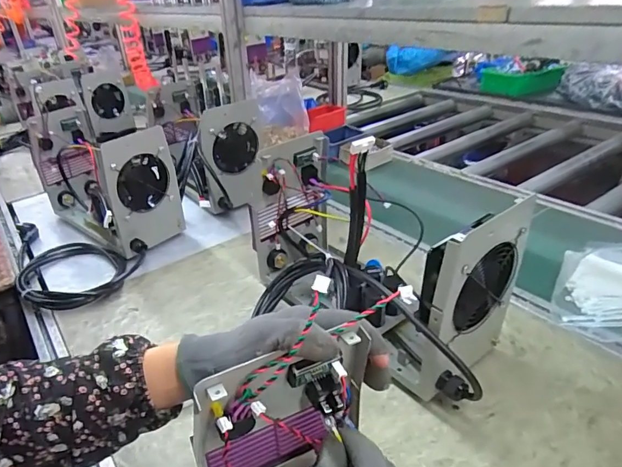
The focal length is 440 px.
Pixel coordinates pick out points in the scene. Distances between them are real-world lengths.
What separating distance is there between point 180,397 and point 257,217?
0.404 m

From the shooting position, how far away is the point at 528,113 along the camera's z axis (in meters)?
1.685

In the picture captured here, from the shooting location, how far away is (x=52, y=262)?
83.6cm

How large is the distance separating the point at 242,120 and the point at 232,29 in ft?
1.123

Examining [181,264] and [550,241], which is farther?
[550,241]

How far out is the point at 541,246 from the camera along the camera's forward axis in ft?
3.060

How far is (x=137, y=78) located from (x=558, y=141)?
1.557 meters

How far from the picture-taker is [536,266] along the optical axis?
800 millimetres

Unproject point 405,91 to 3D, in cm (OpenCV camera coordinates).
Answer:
(38.8, -59.8, 196.9)

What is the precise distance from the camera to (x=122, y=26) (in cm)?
165.4

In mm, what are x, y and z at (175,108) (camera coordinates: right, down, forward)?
(-378, -343, 1187)

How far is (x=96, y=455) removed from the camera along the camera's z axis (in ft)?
1.073

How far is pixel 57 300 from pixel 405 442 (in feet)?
1.954

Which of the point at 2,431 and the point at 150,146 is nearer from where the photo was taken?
the point at 2,431

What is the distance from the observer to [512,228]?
49.6cm

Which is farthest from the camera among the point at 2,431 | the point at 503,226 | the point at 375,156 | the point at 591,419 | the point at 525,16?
the point at 375,156

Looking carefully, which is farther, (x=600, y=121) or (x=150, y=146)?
(x=600, y=121)

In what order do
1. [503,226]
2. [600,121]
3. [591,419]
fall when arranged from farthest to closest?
[600,121] > [591,419] > [503,226]

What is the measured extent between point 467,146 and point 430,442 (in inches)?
44.85

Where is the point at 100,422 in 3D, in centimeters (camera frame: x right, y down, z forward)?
(-16.3, 14.6, 31.1)

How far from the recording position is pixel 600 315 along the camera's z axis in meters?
0.689

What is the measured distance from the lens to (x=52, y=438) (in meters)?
0.314

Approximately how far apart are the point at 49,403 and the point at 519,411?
51.1 centimetres
